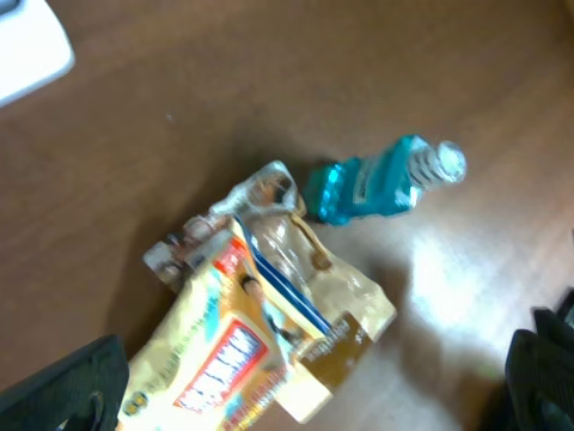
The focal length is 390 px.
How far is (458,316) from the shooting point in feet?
1.619

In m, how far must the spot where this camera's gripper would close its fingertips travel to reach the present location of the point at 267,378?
0.256

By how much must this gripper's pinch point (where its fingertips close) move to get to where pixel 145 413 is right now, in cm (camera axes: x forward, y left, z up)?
(22.2, 11.9, -12.4)

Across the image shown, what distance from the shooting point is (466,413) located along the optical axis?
483mm

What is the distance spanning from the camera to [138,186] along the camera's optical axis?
0.369 meters

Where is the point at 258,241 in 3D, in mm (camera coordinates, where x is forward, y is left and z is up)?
(372, 26, -24)

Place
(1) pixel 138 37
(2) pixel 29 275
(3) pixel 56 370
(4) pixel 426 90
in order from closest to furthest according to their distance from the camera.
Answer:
(3) pixel 56 370
(2) pixel 29 275
(1) pixel 138 37
(4) pixel 426 90

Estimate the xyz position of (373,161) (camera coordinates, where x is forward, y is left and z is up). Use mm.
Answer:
(360, -82, 51)

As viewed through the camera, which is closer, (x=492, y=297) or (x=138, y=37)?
(x=138, y=37)

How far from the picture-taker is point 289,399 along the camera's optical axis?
393 millimetres

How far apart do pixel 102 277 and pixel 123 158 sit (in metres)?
0.108

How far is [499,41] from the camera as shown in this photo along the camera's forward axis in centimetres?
58.6

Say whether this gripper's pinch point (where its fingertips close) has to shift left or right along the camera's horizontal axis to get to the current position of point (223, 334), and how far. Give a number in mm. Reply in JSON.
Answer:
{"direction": "left", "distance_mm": 59}

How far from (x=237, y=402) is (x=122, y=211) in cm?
19.6

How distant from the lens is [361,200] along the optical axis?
0.353 meters

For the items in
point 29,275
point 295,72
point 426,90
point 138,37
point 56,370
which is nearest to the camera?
point 56,370

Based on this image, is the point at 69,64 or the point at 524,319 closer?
the point at 69,64

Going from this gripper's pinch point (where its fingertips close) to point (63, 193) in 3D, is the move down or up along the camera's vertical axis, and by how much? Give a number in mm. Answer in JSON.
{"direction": "up", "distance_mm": 53}

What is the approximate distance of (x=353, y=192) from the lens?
370mm

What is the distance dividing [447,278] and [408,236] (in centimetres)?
8.3

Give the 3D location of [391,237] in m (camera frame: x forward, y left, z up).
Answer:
(0.467, -0.129, -0.027)

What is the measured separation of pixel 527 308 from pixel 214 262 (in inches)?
18.98

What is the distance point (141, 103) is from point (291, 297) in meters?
0.230

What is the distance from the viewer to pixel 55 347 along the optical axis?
333 millimetres

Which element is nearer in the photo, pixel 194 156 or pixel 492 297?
pixel 194 156

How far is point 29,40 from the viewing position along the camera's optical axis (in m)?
0.299

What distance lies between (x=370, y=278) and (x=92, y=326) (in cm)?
28.4
